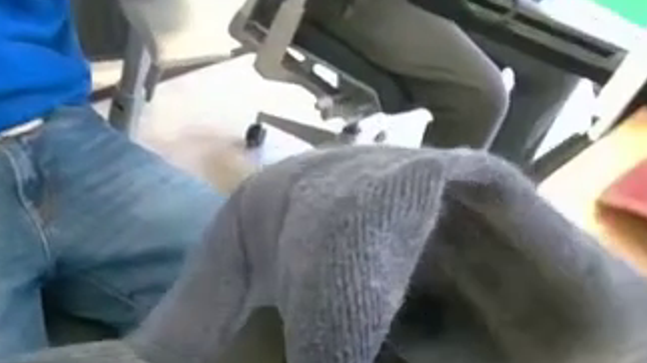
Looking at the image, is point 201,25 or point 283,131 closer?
point 201,25

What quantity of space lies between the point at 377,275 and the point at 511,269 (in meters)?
0.033

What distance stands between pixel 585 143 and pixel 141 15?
520 mm

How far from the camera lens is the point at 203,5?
0.835 metres

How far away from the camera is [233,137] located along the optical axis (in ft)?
6.578

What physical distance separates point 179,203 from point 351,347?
66.0 centimetres

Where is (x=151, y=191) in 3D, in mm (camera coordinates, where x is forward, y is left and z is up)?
(709, 193, -11)

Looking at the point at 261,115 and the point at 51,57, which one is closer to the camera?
the point at 51,57

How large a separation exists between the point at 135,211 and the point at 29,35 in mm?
234

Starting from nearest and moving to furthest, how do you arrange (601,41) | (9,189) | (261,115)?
(9,189)
(601,41)
(261,115)

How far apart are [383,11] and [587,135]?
0.331m

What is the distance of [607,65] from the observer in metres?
0.676

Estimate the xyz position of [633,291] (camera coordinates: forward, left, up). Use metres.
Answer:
(0.107, -0.048, -0.017)

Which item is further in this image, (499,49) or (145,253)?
(499,49)

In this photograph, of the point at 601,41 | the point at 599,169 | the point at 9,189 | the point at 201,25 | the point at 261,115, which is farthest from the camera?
the point at 261,115

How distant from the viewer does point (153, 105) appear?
208.5 cm

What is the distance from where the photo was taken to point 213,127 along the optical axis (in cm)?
204.0

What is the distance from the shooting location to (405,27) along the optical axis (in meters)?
0.819

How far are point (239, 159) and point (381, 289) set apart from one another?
1.861 metres

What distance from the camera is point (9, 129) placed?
0.659 meters

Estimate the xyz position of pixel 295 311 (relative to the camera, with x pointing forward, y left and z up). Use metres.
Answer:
(0.079, 0.004, -0.016)

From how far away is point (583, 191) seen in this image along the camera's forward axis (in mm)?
523

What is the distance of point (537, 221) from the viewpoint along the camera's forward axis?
0.097 m
